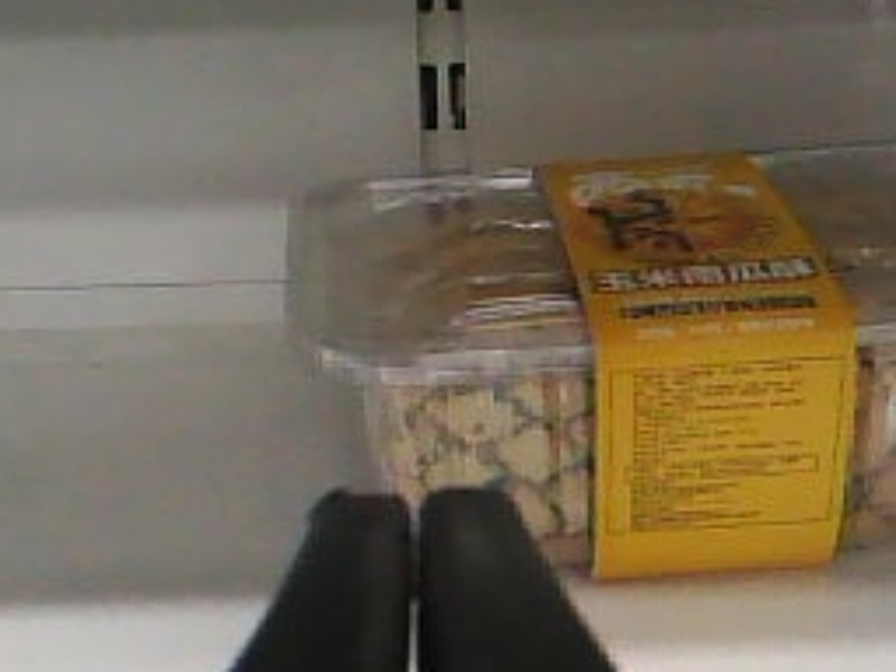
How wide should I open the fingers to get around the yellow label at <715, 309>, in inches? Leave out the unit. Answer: 2.8
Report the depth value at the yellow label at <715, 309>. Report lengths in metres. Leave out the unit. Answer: 0.485
